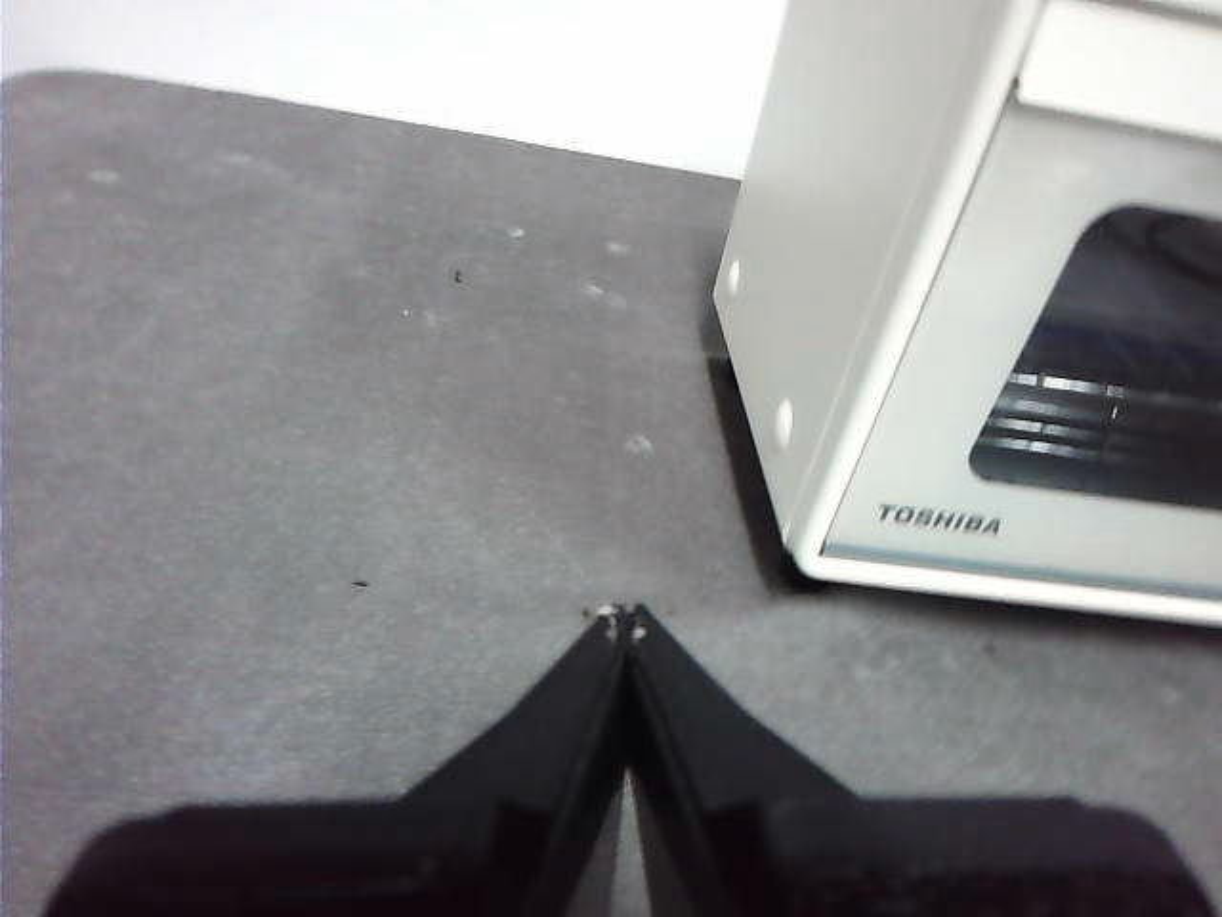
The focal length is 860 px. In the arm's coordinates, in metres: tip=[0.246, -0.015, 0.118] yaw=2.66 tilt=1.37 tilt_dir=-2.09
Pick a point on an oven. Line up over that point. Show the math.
Oven: at (917, 308)
Where the gripper would land: below the image
Offset right in the image: about 0.073 m
Offset up in the image: about 0.124 m
Image right, in the arm's axes = (cos(yaw), sin(yaw)) = (cos(2.66), sin(2.66)) = (-0.886, 0.463)
Image up, in the arm's axes = (-sin(yaw), cos(yaw)) = (-0.463, -0.886)
Move = offset right * image right + offset up * image up = 0.073 * (-0.886, 0.463) + 0.124 * (-0.463, -0.886) = (-0.122, -0.076) m
Goal = tip + move = (0.246, -0.015) + (-0.122, -0.076) = (0.124, -0.091) m
Length of the move = sqrt((-0.122)^2 + (-0.076)^2) = 0.144 m
Already lined up (within 0.02 m)? 0.144 >= 0.02, so no
